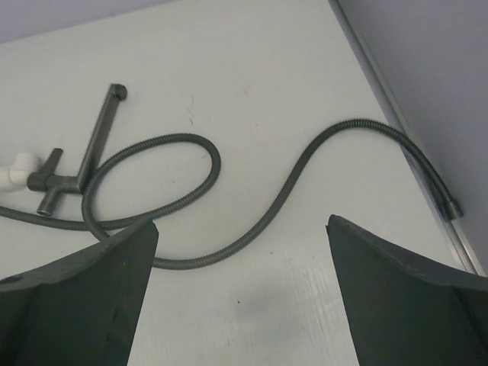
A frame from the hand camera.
From the tips of the fingers, how far forward along the approach axis is the long dark corrugated hose?
The long dark corrugated hose is 0.147 m ahead.
For alignment with the white elbow fitting, would you move the gripper left or right?
For the white elbow fitting, it's left.
How far forward of the tool tip is the white elbow fitting, along the tool axis?
0.204 m from the fingertips.
Is the tool tip left of the long dark corrugated hose?
yep
